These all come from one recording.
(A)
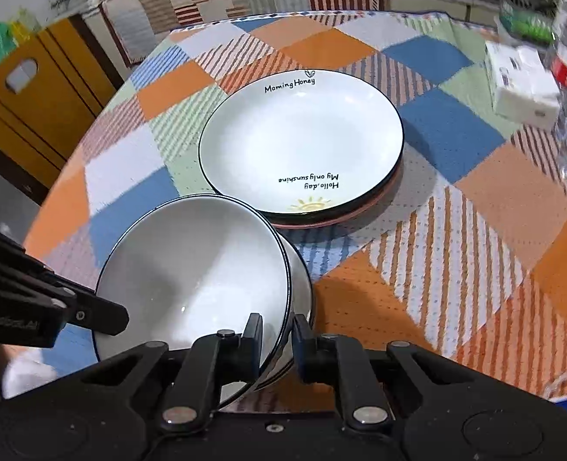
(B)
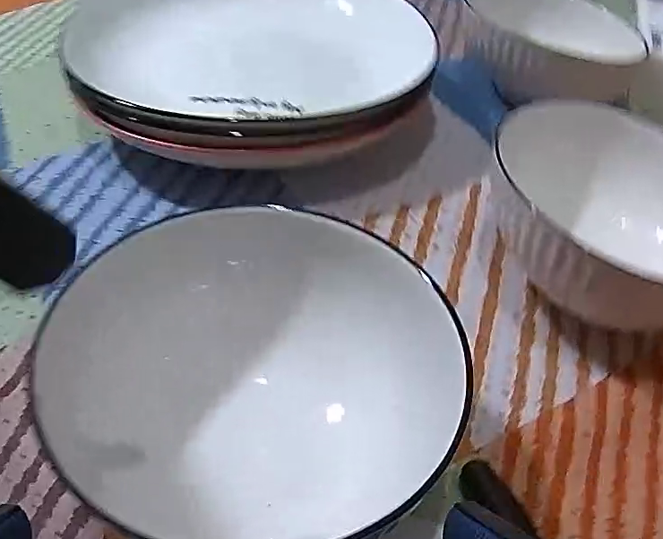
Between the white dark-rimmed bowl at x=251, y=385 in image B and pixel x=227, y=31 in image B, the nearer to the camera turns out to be the white dark-rimmed bowl at x=251, y=385 in image B.
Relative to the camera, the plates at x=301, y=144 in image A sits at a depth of 32.9 centimeters.
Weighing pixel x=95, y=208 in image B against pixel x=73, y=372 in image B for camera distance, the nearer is pixel x=73, y=372 in image B.
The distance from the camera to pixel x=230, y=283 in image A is 16.9 centimeters.
